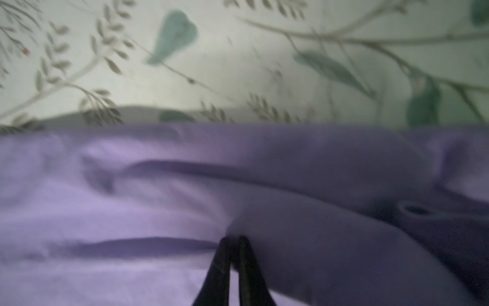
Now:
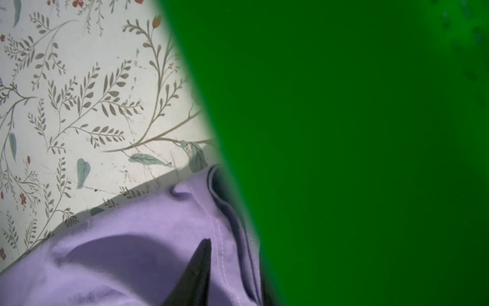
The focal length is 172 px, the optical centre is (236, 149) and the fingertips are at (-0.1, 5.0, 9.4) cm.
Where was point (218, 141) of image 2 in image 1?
[478, 94]
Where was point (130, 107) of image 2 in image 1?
out of view
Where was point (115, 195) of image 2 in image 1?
[234, 105]
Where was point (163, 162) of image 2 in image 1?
[362, 87]
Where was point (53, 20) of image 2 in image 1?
out of view
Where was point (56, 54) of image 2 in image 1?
out of view
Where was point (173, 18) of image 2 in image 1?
out of view
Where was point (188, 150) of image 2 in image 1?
[419, 86]
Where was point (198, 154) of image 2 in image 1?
[431, 98]
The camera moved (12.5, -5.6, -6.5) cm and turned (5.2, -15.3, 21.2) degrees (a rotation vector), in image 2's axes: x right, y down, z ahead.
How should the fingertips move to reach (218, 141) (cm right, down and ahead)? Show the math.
Match in image 1: (478, 94)
Lens distortion: small
Without the rotation = (478, 94) rotated by (-5.2, 15.3, -21.2) degrees = (605, -52)
Shift in x = 605 - 218 = 387 px
Pixels from centre = 605 - 236 = 369 px
Depth = (focal length × move right - pixels from centre × move ahead) / shift = (172 × 12.5 - 369 × (-6.5)) / 387 = (2150 - (-2398.5)) / 387 = 4548.5 / 387 = 11.8 cm
Right of the camera = (x - centre x) × depth / focal length = (218 - 236) × 11.8 / 172 = -1.2 cm
Down from the camera = (y - centre y) × depth / focal length = (141 - 149) × 11.8 / 172 = -0.5 cm
From the fingertips = (right, down, depth) - fingertips = (-1.2, -0.5, 11.8) - (-0.1, 5.0, 9.4) = (-1.1, -5.5, 2.4) cm
If I closed now, would that point be between the fingertips? no
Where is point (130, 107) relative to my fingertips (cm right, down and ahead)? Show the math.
Match in image 1: out of view, so can't triangulate
Depth ≈ 13.9 cm
Right of the camera ≈ -8.5 cm
Down from the camera ≈ -3.2 cm
From the fingertips = (right, down, depth) - fingertips = (-8.5, -3.2, 13.9) - (-0.1, 5.0, 9.4) = (-8.4, -8.2, 4.5) cm
If I closed now, would that point be between the fingertips? no
